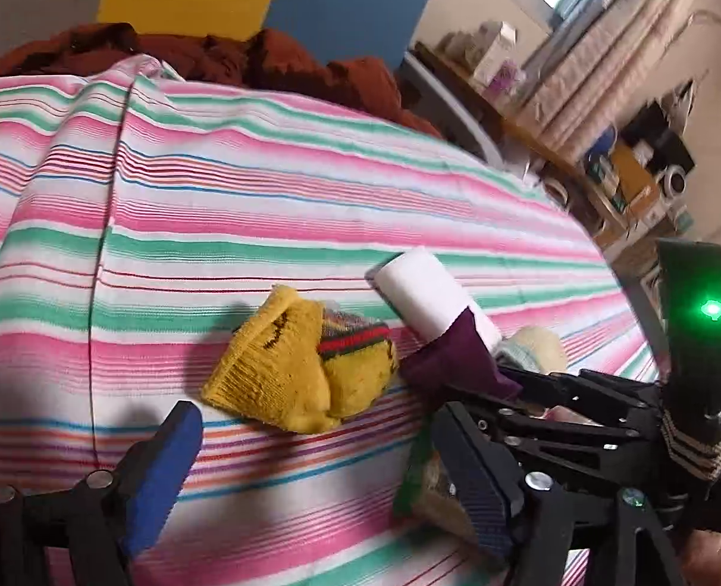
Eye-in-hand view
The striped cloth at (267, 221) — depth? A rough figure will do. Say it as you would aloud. Nine inches
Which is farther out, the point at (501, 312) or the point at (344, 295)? The point at (501, 312)
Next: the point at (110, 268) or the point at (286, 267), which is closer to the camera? The point at (110, 268)
